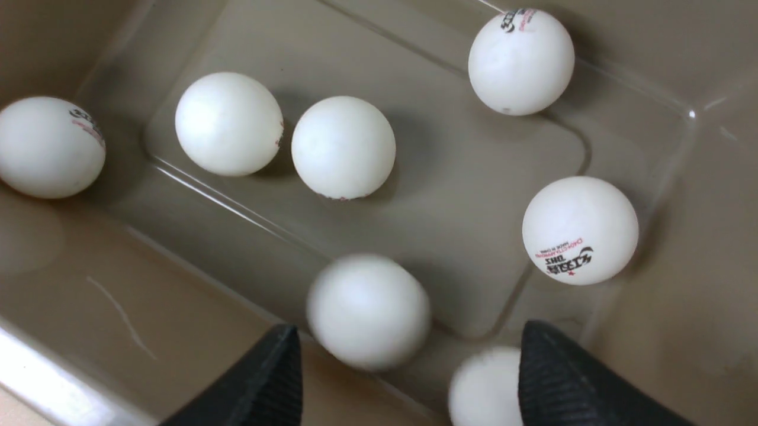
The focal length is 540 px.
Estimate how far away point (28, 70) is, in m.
0.217
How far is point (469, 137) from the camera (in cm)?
22.8
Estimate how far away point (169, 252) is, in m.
0.223
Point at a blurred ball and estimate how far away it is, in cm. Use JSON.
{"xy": [367, 311], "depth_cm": 18.4}
